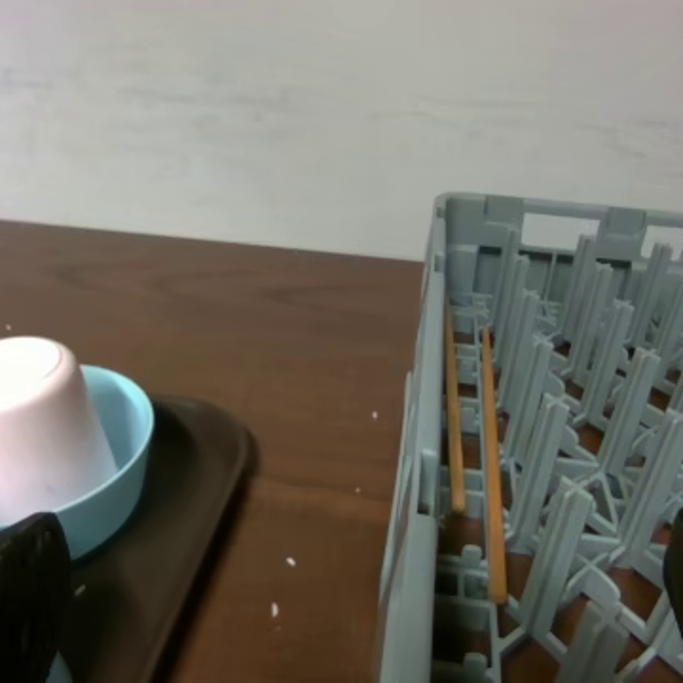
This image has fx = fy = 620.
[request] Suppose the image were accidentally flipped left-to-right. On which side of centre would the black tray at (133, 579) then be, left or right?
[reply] right
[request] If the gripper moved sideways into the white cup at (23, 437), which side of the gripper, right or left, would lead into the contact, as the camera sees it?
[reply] left
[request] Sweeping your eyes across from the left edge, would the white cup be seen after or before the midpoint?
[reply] before
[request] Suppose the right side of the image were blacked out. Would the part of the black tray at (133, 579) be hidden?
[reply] no
